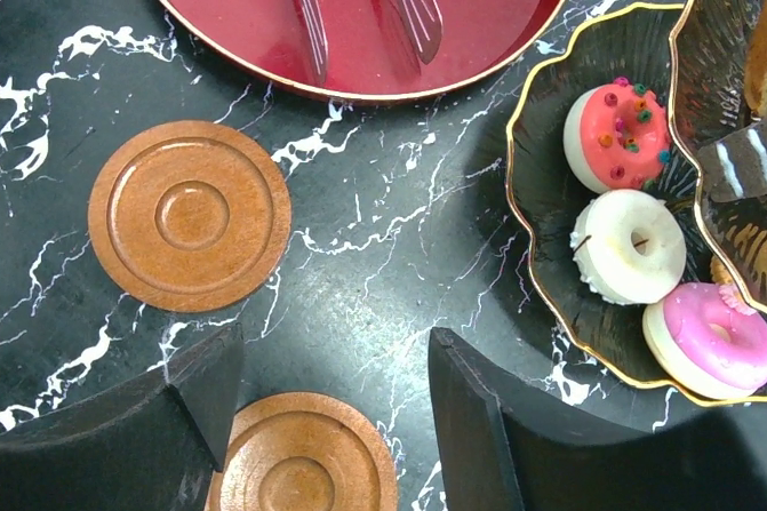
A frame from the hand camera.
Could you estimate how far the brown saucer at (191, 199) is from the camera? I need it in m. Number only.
0.280

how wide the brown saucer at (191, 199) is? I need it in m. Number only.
0.108

